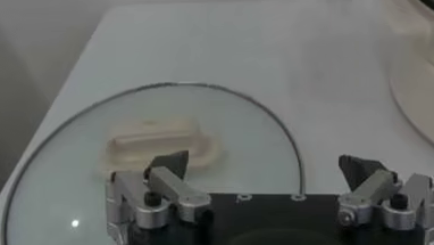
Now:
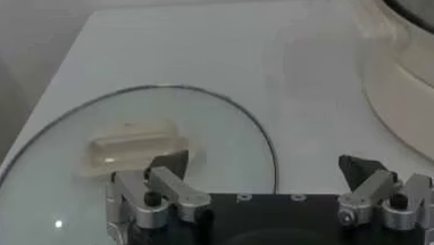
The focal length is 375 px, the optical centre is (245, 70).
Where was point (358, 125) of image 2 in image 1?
[385, 127]
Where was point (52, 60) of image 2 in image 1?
[69, 58]
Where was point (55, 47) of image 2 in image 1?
[72, 44]
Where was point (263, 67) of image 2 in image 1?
[284, 66]
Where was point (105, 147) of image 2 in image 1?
[125, 145]
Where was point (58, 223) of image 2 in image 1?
[75, 223]
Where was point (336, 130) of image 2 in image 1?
[362, 132]
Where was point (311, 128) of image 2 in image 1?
[336, 129]
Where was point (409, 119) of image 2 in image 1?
out of view
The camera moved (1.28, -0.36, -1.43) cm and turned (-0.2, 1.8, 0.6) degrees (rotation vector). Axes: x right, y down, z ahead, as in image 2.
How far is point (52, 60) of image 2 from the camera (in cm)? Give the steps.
Match in image 1: (69, 58)
Lens distortion: small
Without the rotation = (69, 58) rotated by (0.2, -1.8, -0.6) degrees = (54, 58)
Disparity in x = 54 − 52 = 2 px, too small to triangulate
Depth ≈ 73.6 cm
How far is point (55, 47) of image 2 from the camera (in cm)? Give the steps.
Match in image 1: (72, 44)
Lens distortion: small
Without the rotation = (72, 44) rotated by (0.2, -1.8, -0.6) degrees = (57, 44)
Disparity in y = 44 − 47 = -3 px, too small to triangulate
Depth ≈ 71.9 cm
